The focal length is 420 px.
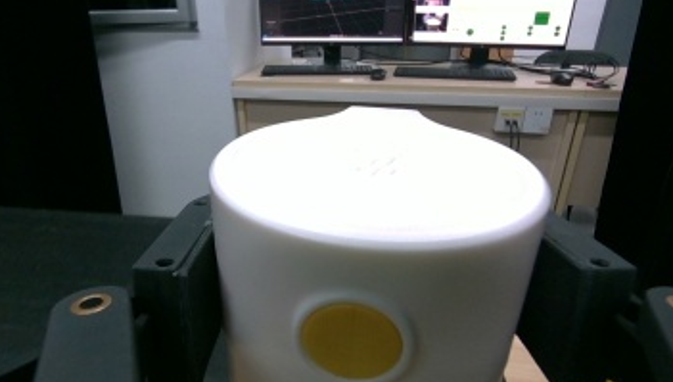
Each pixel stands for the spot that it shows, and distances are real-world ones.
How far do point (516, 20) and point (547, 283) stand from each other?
1738 mm

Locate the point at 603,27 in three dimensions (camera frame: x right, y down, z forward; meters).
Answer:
(2.112, -1.294, 3.354)

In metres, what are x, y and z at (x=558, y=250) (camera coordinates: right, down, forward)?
(0.040, 0.011, 0.076)

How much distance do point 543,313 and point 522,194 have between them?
2.7cm

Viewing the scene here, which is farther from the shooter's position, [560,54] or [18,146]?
[560,54]

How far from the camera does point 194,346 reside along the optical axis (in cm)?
7.3

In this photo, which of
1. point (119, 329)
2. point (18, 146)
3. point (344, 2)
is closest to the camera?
point (119, 329)

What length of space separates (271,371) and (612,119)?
159.3 centimetres

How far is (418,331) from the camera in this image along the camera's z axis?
0.198 ft

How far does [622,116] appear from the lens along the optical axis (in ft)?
3.661

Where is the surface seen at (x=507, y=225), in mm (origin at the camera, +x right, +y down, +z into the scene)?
(24, 5, 60)

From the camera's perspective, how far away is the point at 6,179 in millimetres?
1352

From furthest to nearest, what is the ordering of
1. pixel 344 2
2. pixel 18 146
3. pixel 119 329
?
pixel 344 2
pixel 18 146
pixel 119 329

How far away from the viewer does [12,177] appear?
137.0 centimetres

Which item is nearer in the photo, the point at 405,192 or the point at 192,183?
the point at 405,192

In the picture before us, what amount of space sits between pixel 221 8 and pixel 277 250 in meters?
1.512

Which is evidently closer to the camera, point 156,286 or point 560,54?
point 156,286

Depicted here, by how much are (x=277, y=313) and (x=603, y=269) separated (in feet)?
0.176

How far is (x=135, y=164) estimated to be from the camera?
5.402 ft

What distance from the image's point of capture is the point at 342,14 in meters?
1.657

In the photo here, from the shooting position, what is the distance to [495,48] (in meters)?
1.661

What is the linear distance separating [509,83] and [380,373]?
1.523 m

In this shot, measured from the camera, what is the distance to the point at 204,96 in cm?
150.6
